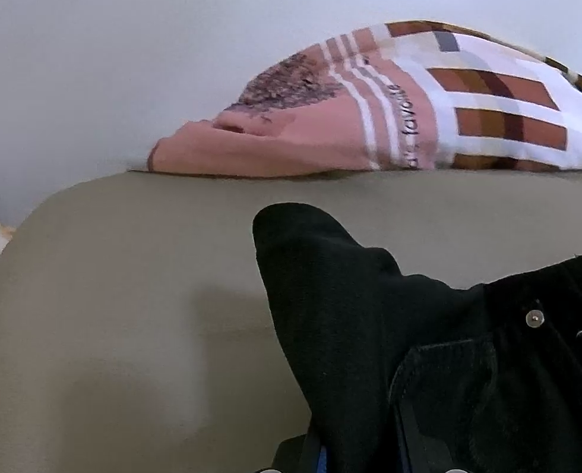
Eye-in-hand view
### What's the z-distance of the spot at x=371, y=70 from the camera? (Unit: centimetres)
I'd estimate 42.1 cm.

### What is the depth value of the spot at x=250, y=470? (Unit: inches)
About 7.0 in from the camera.

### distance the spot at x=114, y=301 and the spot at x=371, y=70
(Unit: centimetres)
Best guess: 38.4 cm.

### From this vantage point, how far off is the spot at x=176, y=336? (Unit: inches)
Approximately 10.3 in.

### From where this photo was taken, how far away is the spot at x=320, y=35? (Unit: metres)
Approximately 0.492 m.

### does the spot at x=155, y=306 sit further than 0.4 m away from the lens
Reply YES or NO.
NO.

